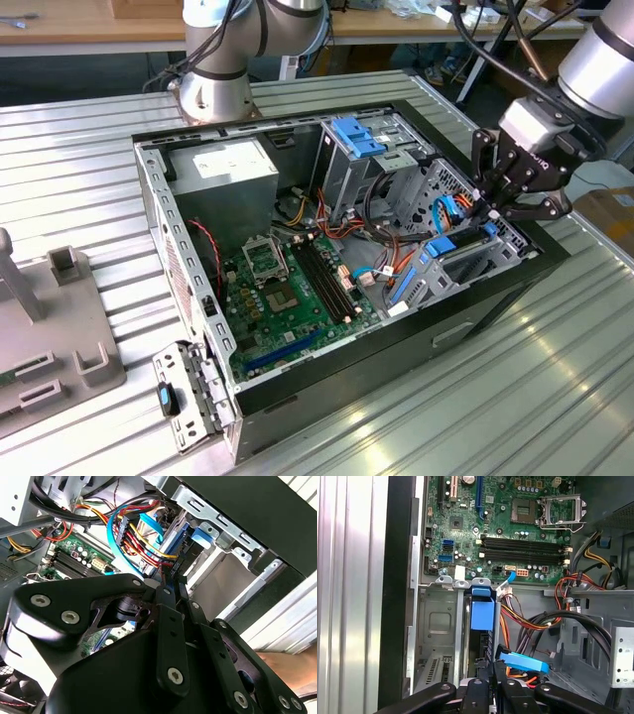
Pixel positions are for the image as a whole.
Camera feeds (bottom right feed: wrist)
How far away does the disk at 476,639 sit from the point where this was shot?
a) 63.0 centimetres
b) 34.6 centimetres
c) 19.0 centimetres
c
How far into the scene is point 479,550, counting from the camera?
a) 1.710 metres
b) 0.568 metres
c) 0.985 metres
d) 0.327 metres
d
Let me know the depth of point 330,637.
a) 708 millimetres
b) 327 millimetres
b
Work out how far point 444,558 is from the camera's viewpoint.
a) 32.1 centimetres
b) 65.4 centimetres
a
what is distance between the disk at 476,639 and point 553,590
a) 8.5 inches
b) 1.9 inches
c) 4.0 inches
a
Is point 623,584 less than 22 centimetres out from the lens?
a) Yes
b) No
b
